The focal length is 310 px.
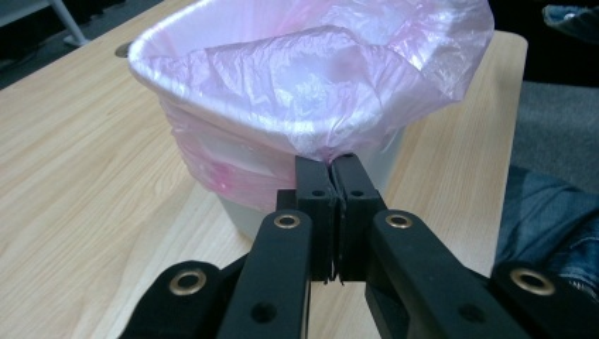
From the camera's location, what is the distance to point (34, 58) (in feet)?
5.858

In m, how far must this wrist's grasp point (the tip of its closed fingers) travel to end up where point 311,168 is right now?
0.016

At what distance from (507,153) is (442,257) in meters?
0.282

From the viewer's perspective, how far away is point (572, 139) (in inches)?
41.32

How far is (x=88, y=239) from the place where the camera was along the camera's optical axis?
255 millimetres

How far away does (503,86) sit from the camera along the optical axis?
0.350 metres

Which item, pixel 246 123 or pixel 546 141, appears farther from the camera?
pixel 546 141

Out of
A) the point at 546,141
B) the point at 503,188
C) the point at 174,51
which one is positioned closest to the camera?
the point at 174,51

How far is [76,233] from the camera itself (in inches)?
10.21

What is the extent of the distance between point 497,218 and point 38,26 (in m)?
2.481

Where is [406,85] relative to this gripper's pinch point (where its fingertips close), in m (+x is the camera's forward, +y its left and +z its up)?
(0.015, -0.035, 0.043)

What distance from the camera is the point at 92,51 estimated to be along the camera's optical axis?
0.465 metres

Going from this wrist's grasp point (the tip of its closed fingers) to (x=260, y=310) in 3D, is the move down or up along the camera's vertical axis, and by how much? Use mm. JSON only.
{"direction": "down", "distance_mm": 17}

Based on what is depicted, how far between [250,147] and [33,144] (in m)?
0.338

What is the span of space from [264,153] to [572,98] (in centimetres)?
153.1

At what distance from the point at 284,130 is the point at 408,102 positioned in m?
0.059

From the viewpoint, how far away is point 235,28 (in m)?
0.207

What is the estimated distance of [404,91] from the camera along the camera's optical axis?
12.8cm

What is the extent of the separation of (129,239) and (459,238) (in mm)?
266

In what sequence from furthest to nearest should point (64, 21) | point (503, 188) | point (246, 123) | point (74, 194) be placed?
point (64, 21) → point (74, 194) → point (503, 188) → point (246, 123)

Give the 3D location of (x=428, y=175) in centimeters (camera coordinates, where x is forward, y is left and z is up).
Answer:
(27.6, -11.6, -0.5)

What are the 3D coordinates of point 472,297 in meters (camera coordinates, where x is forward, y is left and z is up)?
(0.052, -0.030, -0.022)

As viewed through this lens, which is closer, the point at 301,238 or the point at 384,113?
the point at 301,238

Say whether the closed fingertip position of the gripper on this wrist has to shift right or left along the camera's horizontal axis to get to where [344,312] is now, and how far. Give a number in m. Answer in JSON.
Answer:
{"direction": "right", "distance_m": 0.021}

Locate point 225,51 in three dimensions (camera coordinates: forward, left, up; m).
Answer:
(0.151, 0.037, 0.058)

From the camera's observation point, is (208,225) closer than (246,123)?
No

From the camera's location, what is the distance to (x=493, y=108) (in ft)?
1.077
